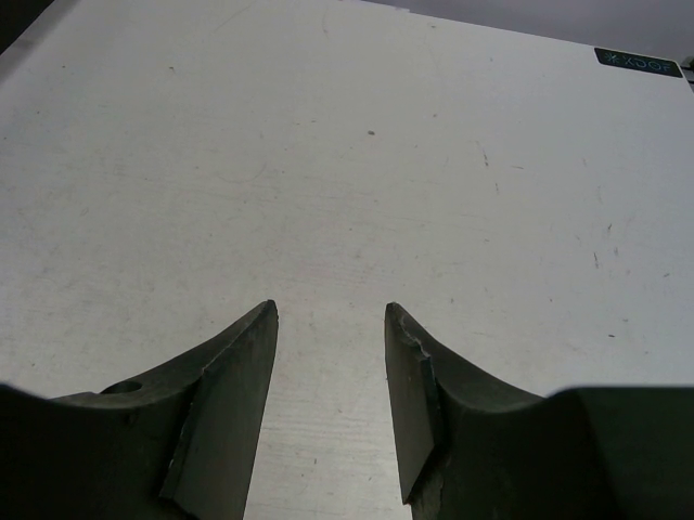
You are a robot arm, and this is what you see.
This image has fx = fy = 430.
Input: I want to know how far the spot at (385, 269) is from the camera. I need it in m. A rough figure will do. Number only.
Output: 0.33
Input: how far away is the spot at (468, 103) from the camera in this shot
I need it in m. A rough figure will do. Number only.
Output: 0.45
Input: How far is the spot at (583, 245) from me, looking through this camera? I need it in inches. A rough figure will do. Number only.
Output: 15
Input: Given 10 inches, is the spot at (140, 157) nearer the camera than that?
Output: nope
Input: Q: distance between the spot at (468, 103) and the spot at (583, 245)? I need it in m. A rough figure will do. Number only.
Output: 0.19
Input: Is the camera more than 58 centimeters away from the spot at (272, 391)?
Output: nope
